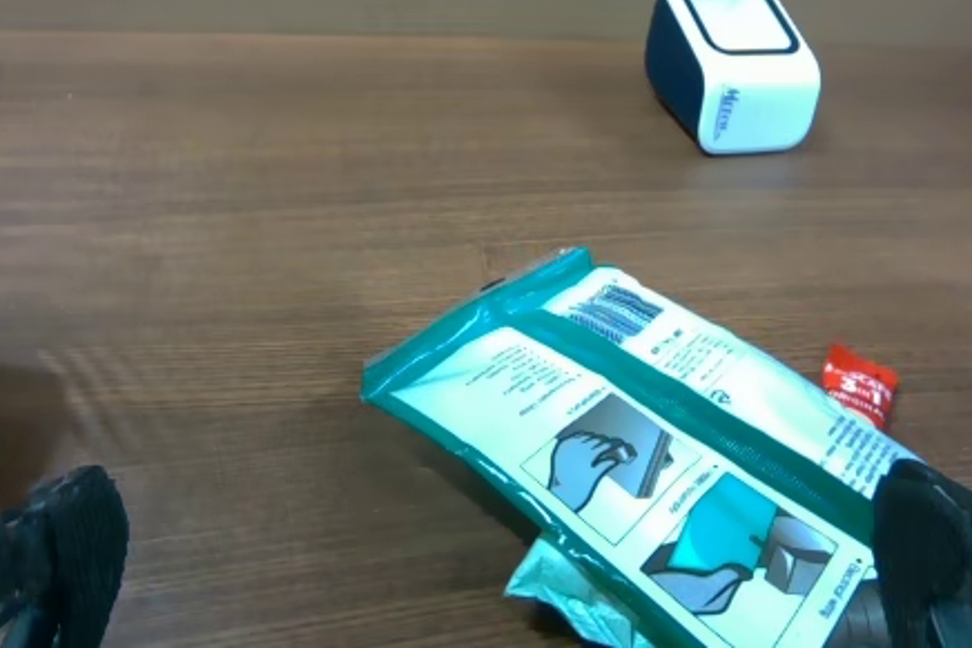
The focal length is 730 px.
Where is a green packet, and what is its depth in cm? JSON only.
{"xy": [705, 524], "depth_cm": 21.8}
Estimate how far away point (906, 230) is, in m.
0.441
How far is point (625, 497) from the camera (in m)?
0.224
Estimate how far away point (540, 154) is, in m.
0.470
